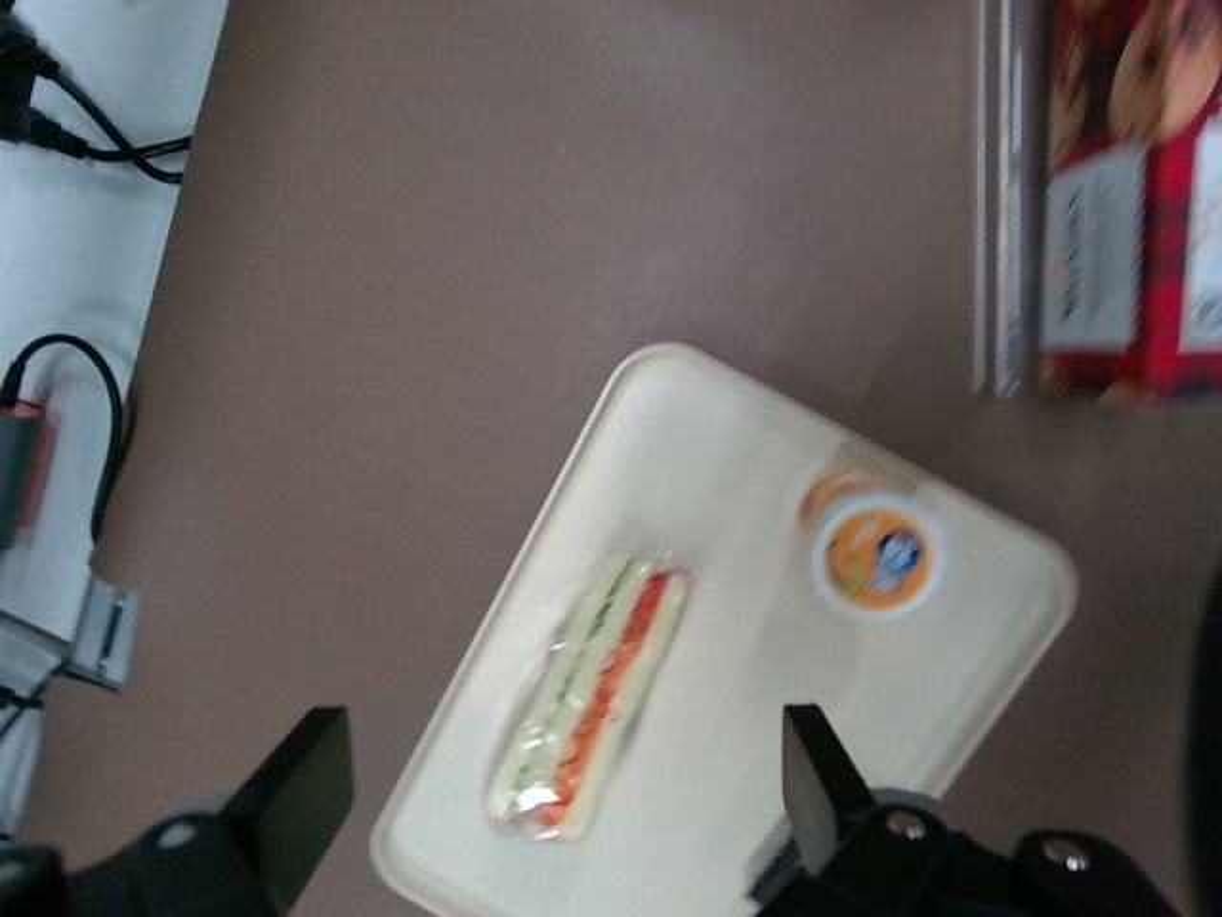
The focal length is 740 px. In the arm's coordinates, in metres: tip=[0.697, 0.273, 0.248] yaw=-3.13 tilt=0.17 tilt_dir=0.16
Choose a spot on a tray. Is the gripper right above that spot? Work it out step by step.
Tray: pixel (694, 463)
Going straight down, the gripper lands at: (683, 486)
Gap right in the image ~ 0.005 m
Gap up in the image ~ 0.012 m
Image right, in the arm's axes = (cos(yaw), sin(yaw)) = (cos(-3.13), sin(-3.13)) = (-1.000, -0.012)
Image up, in the arm's axes = (-sin(yaw), cos(yaw)) = (0.012, -1.000)
Move = gap right * image right + gap up * image up = 0.005 * (-1.000, -0.012) + 0.012 * (0.012, -1.000) = (-0.005, -0.012) m
New position = tip + move = (0.697, 0.273) + (-0.005, -0.012) = (0.692, 0.261) m
Length of the move = sqrt((-0.005)**2 + (-0.012)**2) = 0.013 m
Lined up (within 0.02 m)? 0.013 < 0.02, so yes
